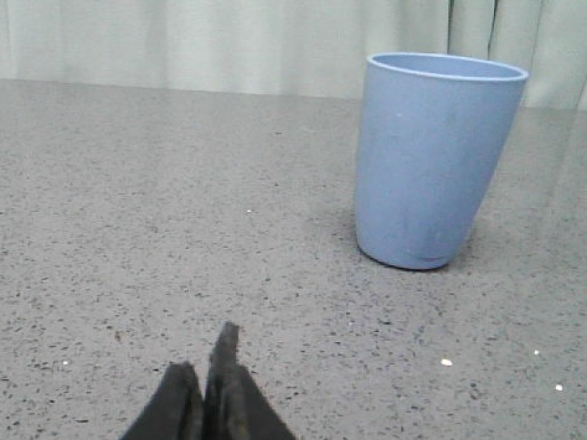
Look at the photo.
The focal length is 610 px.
Input: Let's figure out how wide the cup at (437, 110) is. Answer in a sentence.
Output: The cup at (437, 110) measures 7 centimeters across.
Input: Check the length of the cup at (437, 110). Answer in a sentence.
Output: Judging from the image, the cup at (437, 110) is about 12 centimeters long.
Input: Please tell me the depth of the cup at (437, 110) as seen from the camera. Answer in a sentence.
Output: The camera is separated from the cup at (437, 110) by 29 centimeters.
